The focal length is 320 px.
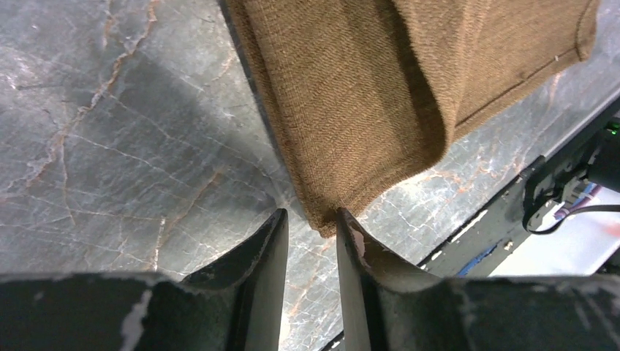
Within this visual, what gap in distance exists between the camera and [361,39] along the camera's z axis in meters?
0.127

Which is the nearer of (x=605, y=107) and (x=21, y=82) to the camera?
(x=21, y=82)

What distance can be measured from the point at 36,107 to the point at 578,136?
397mm

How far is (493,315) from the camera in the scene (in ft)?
0.101

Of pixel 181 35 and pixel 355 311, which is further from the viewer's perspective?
pixel 181 35

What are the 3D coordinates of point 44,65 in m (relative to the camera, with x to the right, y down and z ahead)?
(-0.075, -0.031, 0.087)

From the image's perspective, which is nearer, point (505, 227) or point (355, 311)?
point (355, 311)

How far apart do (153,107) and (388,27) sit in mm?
95

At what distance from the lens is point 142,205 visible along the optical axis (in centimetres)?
11.8

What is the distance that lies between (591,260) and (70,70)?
832 millimetres

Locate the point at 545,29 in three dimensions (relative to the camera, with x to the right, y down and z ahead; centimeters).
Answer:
(14.3, -9.1, 19.4)

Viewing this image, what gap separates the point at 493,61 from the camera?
0.595 feet

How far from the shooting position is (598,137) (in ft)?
0.988

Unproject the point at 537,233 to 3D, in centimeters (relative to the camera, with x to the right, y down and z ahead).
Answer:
(23.7, 6.1, 33.5)

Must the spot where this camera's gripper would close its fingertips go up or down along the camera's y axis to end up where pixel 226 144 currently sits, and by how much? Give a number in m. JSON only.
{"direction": "up", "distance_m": 0.031}

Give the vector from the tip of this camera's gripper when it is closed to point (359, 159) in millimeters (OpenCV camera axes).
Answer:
(23, -27, 1)

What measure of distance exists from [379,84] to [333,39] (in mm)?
31

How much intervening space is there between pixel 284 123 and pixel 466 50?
9.3cm

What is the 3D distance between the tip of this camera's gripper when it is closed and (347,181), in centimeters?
2.4

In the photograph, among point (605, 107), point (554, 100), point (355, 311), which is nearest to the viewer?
point (355, 311)

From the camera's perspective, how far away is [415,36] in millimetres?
130

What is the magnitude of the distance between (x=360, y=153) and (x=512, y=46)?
12.2cm

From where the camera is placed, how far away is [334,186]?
0.147 metres

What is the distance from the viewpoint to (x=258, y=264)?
8.4cm

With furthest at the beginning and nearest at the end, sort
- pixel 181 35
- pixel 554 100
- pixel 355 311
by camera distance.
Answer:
pixel 554 100, pixel 181 35, pixel 355 311

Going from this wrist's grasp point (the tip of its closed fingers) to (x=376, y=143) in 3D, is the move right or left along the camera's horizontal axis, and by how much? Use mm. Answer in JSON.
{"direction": "right", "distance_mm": 32}

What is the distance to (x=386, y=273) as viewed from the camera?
7.6 cm
